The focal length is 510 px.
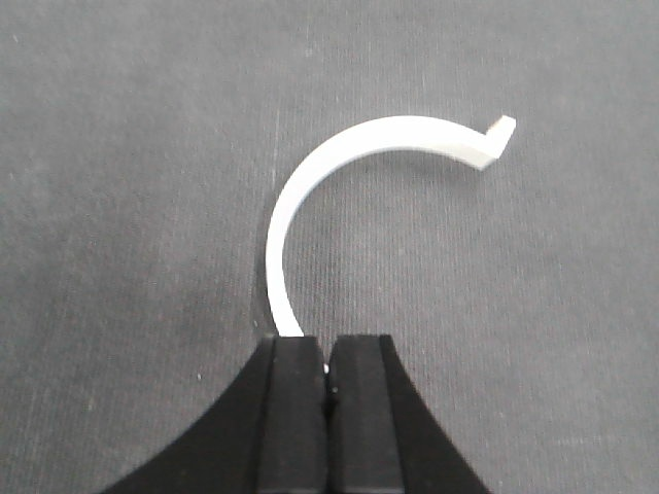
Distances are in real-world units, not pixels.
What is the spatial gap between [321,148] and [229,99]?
6.7cm

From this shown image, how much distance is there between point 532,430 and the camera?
0.821 ft

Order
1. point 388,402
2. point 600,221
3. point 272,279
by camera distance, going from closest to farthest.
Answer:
point 388,402
point 272,279
point 600,221

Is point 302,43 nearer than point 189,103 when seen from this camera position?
No

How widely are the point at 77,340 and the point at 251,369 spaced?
0.18m

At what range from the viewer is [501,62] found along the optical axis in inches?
12.66

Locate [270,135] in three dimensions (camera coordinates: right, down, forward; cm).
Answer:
(-2.7, -5.0, 28.7)

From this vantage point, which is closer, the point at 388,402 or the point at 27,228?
the point at 388,402

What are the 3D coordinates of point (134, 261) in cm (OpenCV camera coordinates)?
(-9.2, 1.9, 25.6)

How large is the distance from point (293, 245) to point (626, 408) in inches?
7.41

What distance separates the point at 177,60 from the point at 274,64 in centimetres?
5.6

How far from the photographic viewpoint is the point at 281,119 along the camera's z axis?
0.29 m

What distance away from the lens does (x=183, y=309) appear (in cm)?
25.1

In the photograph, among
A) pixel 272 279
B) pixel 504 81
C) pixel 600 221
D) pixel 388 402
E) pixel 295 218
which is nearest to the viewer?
pixel 388 402

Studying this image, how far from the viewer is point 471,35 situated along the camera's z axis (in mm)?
326

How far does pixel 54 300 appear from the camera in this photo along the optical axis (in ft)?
0.81

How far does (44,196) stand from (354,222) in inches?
6.34

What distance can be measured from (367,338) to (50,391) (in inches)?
7.48

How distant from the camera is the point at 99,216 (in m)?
0.26

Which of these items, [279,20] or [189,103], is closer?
[189,103]

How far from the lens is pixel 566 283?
27.8 cm

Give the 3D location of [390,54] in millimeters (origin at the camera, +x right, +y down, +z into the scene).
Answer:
(45, -105, 314)

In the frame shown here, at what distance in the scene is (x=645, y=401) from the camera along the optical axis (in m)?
0.26
